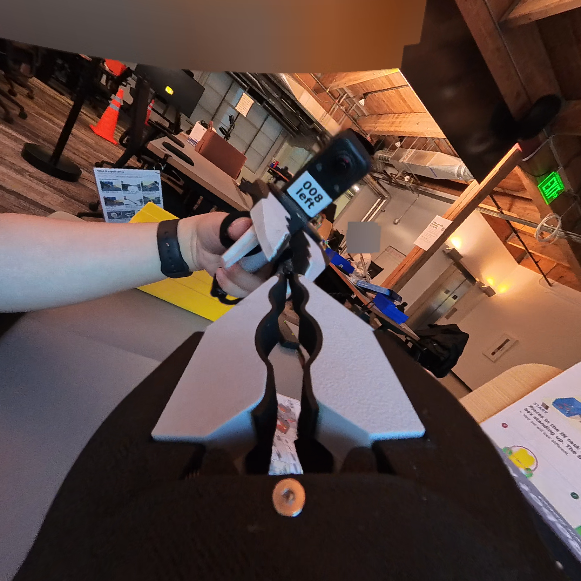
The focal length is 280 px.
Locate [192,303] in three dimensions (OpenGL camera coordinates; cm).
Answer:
(-19.5, -2.6, -56.2)

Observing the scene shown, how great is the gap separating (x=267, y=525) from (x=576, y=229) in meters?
5.72

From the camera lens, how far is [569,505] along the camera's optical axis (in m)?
0.29

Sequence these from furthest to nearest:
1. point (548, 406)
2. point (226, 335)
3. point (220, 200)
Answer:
point (220, 200), point (548, 406), point (226, 335)

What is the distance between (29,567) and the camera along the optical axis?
0.145ft

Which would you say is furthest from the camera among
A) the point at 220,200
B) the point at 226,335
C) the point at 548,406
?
the point at 220,200

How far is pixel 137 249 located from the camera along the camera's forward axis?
1.026 feet

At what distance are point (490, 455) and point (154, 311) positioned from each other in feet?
1.73

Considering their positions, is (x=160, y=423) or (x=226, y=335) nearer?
(x=160, y=423)

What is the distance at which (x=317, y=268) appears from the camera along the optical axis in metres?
0.20

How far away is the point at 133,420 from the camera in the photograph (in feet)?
0.22

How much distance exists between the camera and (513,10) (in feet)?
7.93

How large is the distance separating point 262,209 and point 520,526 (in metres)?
0.18

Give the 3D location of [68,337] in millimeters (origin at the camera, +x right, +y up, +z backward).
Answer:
(-279, -59, -356)

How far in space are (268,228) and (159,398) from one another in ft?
0.41

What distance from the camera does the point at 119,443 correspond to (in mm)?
62

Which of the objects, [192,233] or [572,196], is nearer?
[192,233]

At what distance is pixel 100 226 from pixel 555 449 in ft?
1.93

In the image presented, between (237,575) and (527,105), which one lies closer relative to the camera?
(237,575)

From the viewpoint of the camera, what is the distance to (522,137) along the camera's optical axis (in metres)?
2.91

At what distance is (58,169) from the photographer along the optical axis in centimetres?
225.0

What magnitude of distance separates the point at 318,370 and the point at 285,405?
0.47 m

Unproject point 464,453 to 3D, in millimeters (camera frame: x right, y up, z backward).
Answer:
(37, -35, -59)
